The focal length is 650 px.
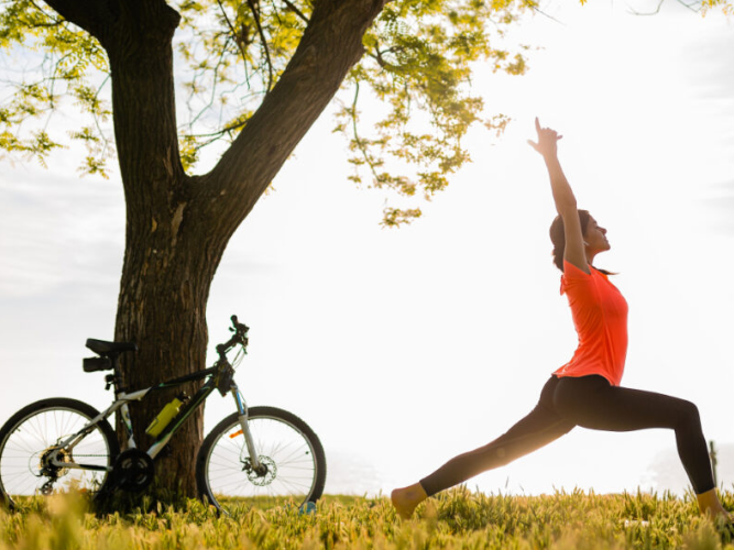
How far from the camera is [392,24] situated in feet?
33.1

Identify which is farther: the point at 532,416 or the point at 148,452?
the point at 148,452

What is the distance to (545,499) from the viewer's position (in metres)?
5.75

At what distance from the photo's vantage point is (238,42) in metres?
11.1

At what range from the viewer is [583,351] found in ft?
13.7

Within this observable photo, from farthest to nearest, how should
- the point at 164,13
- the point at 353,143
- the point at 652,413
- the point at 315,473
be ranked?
the point at 353,143, the point at 164,13, the point at 315,473, the point at 652,413

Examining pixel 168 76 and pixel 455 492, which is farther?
pixel 168 76

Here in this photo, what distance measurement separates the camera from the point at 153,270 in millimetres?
5998

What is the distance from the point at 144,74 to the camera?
20.9 ft

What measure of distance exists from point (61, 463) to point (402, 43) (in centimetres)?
772

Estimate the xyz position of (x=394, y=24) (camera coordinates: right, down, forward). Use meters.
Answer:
(0.42, -3.86, 10.09)

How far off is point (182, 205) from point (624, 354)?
4.09 meters

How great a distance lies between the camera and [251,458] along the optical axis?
5187 millimetres

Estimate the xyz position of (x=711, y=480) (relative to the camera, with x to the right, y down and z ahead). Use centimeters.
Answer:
(215, 128, 414)

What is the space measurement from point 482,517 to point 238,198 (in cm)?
360

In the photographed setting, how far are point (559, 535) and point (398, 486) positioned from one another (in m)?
1.17

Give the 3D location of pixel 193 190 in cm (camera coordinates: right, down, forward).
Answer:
(-167, -81, 623)

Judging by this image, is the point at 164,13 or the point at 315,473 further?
the point at 164,13

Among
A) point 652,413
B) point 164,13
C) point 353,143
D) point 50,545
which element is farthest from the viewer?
point 353,143

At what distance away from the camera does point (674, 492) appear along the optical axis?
5.65m

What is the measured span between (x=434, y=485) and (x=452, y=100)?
776cm

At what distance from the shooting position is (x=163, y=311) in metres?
5.93

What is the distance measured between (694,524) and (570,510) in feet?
3.13
